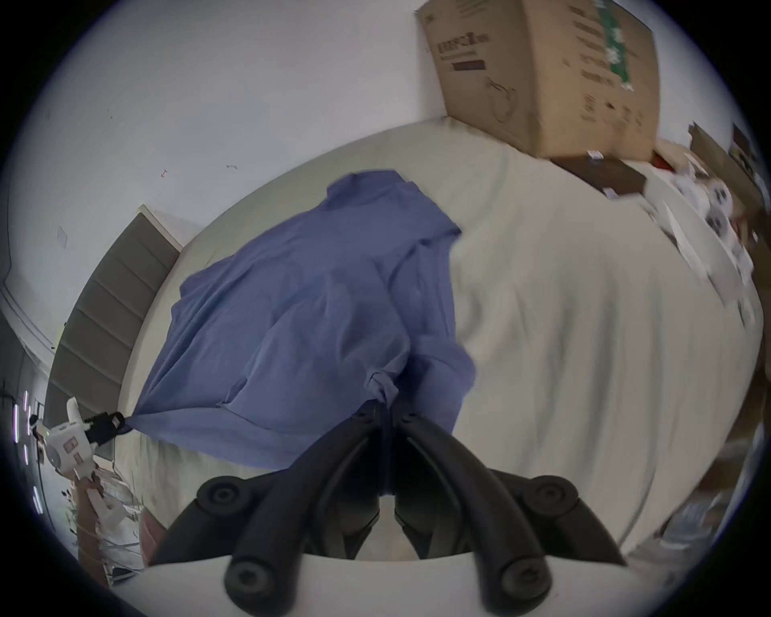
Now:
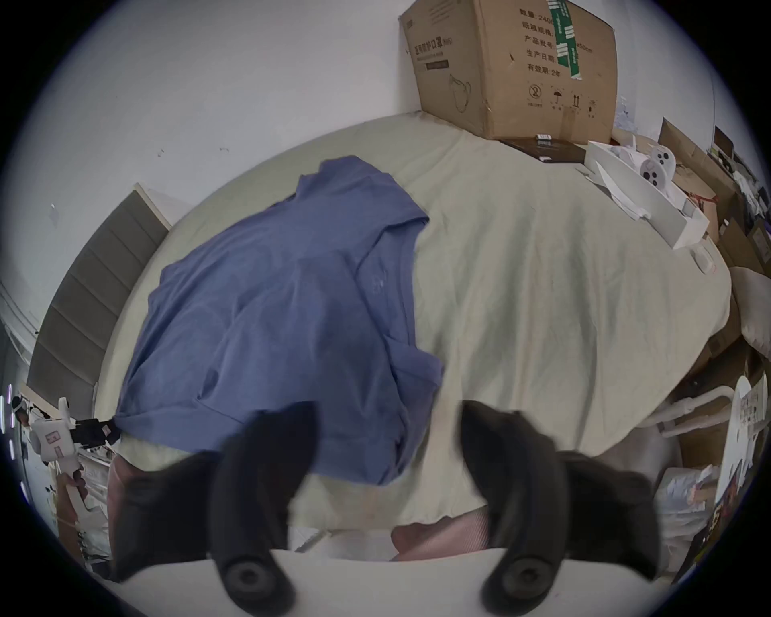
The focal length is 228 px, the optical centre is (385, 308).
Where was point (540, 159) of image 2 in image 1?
[604, 192]
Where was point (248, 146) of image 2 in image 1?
[260, 160]
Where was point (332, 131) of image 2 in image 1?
[351, 141]
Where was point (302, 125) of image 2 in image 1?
[318, 136]
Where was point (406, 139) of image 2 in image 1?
[442, 155]
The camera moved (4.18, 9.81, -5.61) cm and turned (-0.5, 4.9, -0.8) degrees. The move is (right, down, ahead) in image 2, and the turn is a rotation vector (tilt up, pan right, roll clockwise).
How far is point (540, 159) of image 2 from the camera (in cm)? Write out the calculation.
Same point in image 1: (604, 192)
Lens distortion: too large to triangulate
Estimated depth ≈ 32.2 cm
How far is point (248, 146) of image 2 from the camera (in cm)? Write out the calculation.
Same point in image 1: (260, 160)
Lens distortion: too large to triangulate
Estimated depth ≈ 75.4 cm
